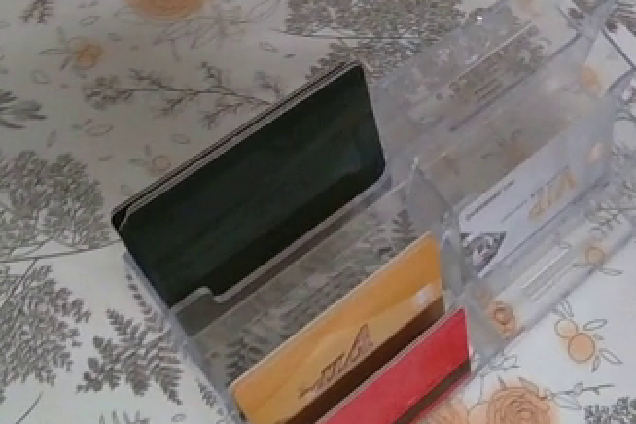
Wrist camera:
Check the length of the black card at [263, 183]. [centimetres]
It measures roughly 8.7 cm.

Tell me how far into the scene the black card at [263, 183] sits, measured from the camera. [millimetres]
It's 234 mm away.

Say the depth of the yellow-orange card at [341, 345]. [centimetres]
Around 25.9 cm.

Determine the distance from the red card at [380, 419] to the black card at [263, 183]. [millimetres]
My estimate is 107 mm.

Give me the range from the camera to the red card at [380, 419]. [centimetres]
It's about 27.9 cm away.

